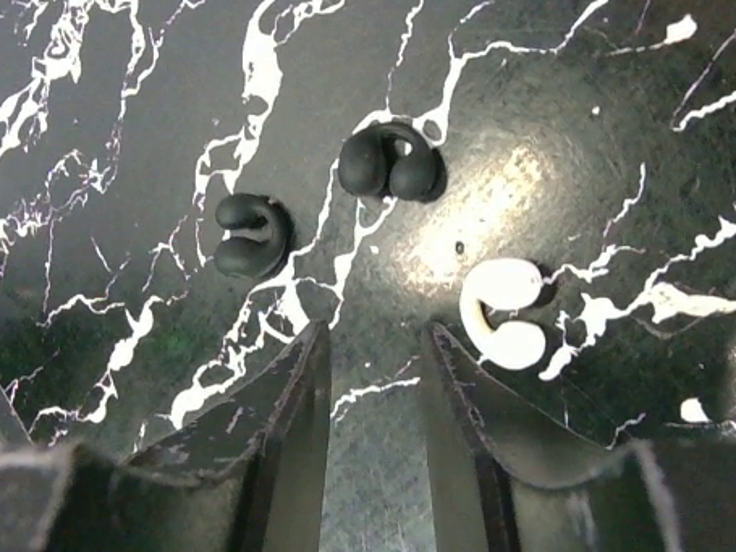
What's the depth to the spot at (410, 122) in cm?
18 cm.
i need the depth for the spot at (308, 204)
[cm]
19 cm.
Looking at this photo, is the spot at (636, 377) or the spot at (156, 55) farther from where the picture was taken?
The spot at (156, 55).
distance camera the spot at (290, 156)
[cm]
20 cm.
